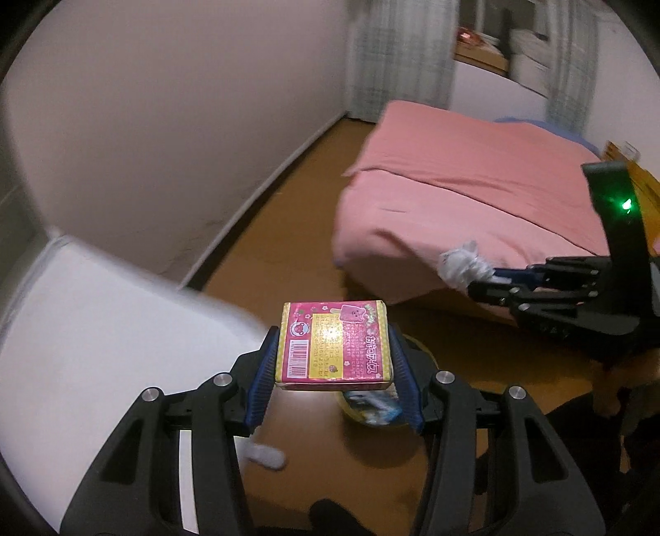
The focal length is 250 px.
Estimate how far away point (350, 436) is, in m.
0.601
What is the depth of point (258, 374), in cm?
8.3
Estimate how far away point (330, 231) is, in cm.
118.9
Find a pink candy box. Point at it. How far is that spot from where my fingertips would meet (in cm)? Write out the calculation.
Where the fingertips would meet: at (329, 333), depth ≈ 13.1 cm
Pink candy box: at (333, 345), depth ≈ 10.4 cm
Forward = object depth − fingertip depth = 10.4 − 13.1 = -2.7 cm
Right of the fingertips ≈ 0.2 cm
Down from the fingertips ≈ -0.1 cm
Total distance = √(forward² + right² + down²) = √((-2.7)² + 0.2² + (-0.1)²) = 2.7 cm
